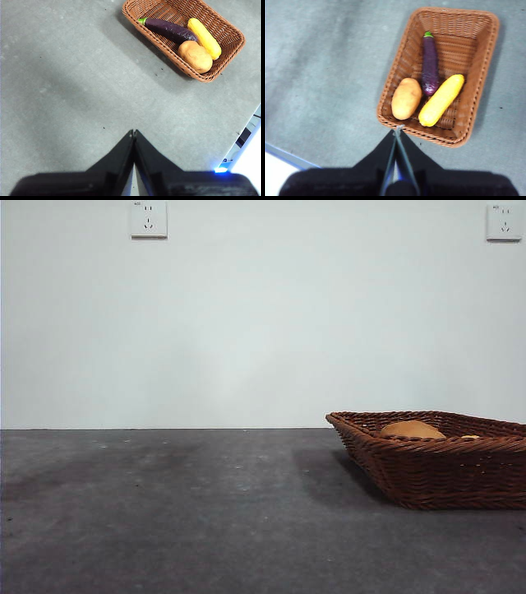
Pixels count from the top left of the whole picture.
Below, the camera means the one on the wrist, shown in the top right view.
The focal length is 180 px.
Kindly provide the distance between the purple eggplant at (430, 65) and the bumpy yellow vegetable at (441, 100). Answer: about 8.3cm
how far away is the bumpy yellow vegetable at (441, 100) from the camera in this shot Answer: about 37.3cm
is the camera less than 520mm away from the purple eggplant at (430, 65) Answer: yes
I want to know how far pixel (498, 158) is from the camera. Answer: about 36.6cm
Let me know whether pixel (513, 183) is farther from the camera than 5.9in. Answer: yes
